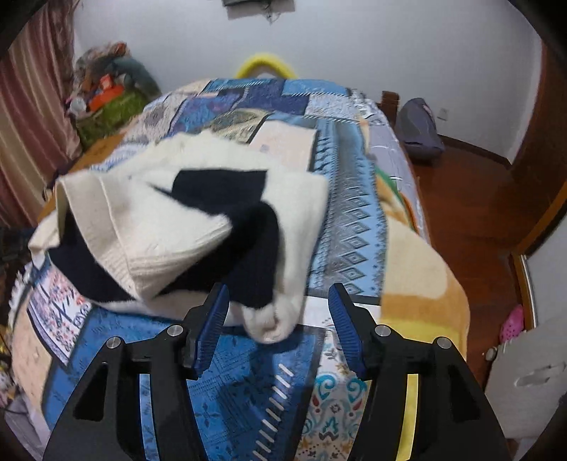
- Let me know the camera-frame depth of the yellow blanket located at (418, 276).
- 6.7 inches.
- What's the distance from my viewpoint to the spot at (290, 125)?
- 12.8 inches.
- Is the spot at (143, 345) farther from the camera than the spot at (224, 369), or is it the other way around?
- The spot at (224, 369).
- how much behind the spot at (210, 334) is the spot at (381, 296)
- 3.5 inches.
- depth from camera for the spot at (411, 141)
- 37.3 inches.
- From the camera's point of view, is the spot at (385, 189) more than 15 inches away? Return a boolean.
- False
